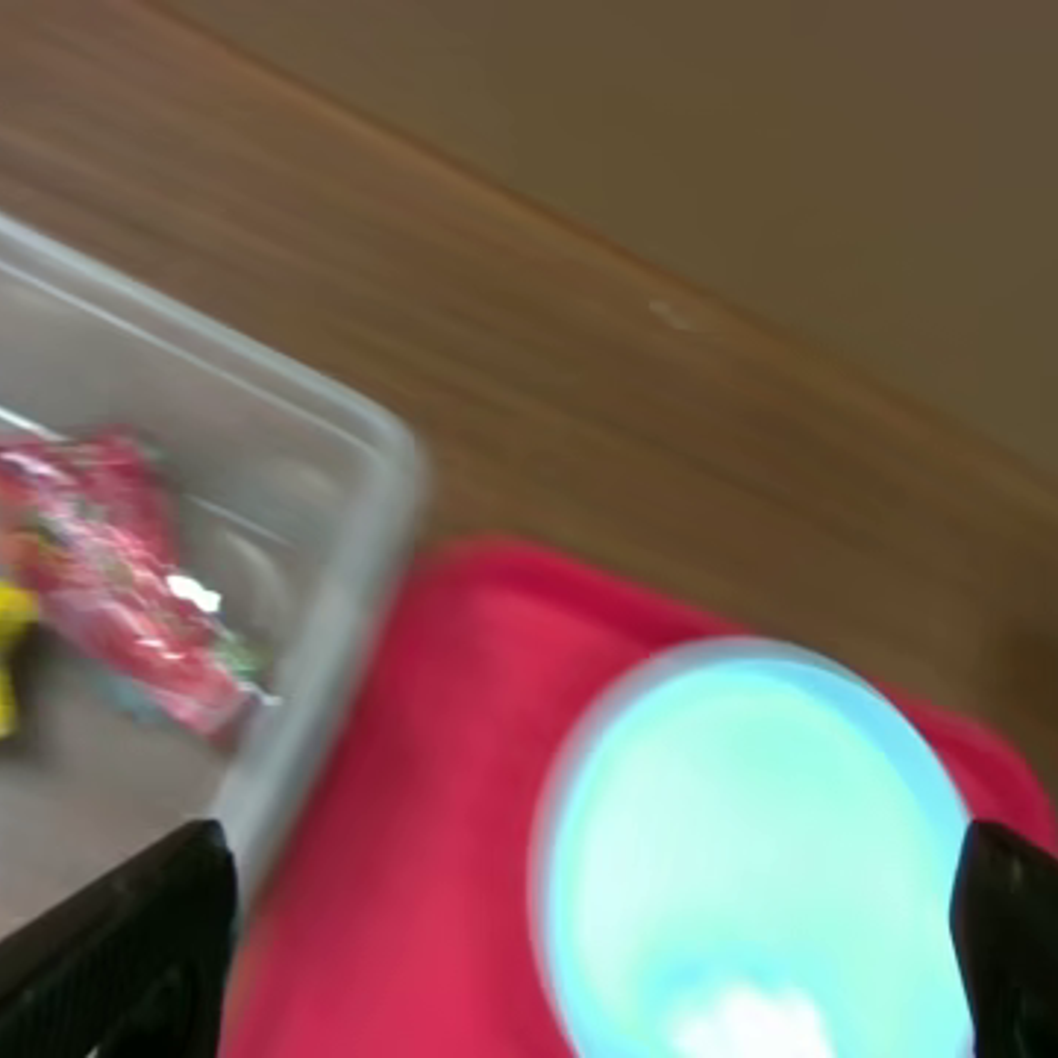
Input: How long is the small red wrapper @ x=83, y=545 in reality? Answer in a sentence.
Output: A ruler laid along the small red wrapper @ x=83, y=545 would read about 10.4 centimetres.
